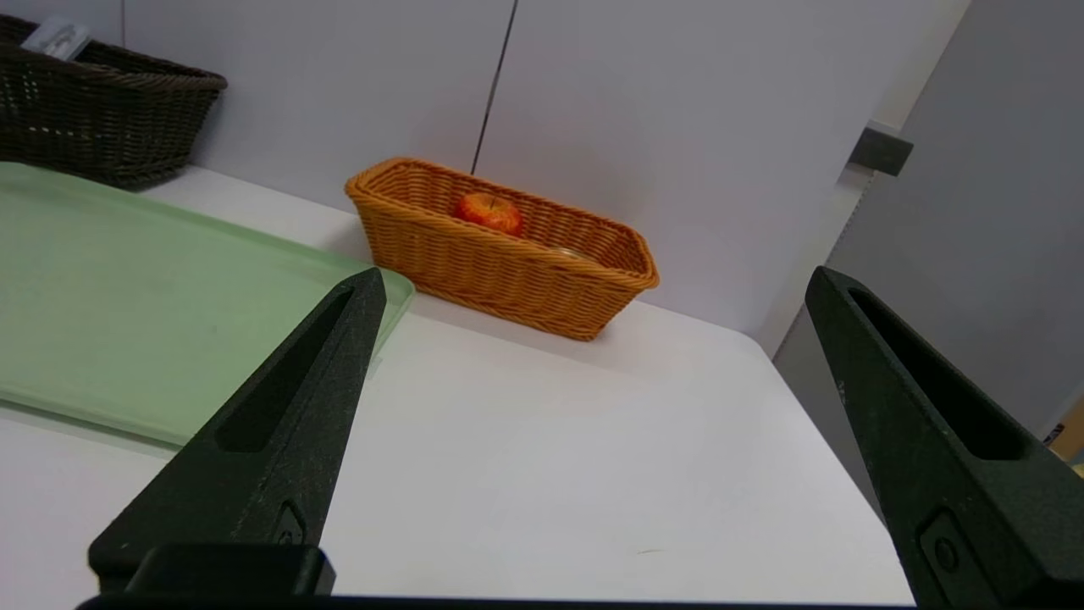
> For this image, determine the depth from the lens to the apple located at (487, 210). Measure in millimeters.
Roughly 566mm.
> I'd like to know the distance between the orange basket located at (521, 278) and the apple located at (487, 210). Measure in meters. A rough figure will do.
Close to 0.11m.
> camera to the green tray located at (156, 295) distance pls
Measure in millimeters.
392mm.
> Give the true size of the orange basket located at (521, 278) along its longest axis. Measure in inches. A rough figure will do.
I'd put the orange basket located at (521, 278) at 10in.
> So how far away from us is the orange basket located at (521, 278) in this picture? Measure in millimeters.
That's 499mm.
